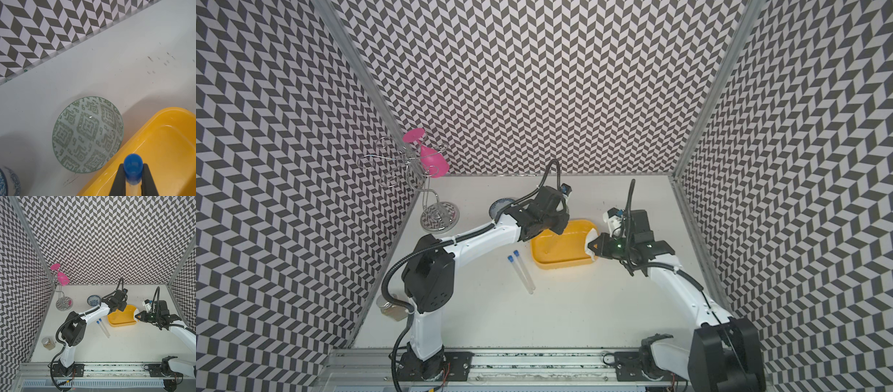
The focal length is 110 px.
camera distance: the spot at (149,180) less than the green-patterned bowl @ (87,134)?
yes
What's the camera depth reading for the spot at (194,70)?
8.9 inches
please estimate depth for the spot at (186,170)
6.4 inches
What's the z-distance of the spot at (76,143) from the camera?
8.4 inches
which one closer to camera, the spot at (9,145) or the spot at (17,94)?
the spot at (9,145)
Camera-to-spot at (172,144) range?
7.2 inches
